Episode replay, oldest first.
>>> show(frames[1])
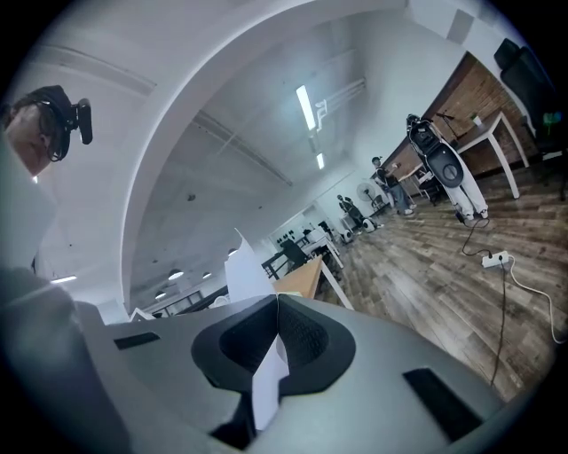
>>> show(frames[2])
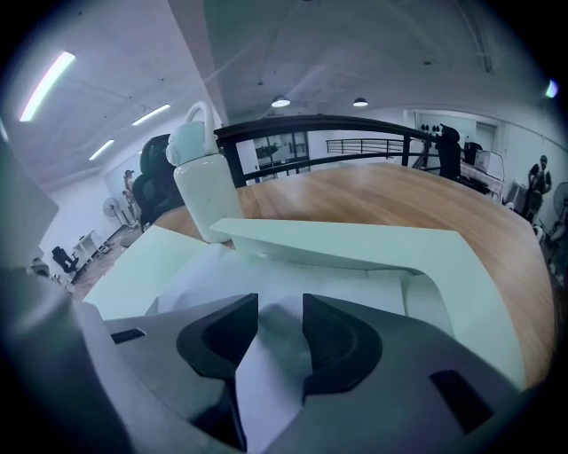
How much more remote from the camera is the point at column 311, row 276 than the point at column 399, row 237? It's 5 cm farther away.
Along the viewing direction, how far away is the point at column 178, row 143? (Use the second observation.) Roughly 13 cm.
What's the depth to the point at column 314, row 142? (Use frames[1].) It's 327 cm away.
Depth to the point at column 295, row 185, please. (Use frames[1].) Maybe 603 cm.
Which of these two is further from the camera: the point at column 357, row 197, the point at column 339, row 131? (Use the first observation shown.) The more distant is the point at column 357, row 197.
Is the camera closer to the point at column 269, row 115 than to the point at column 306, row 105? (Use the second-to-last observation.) Nope.
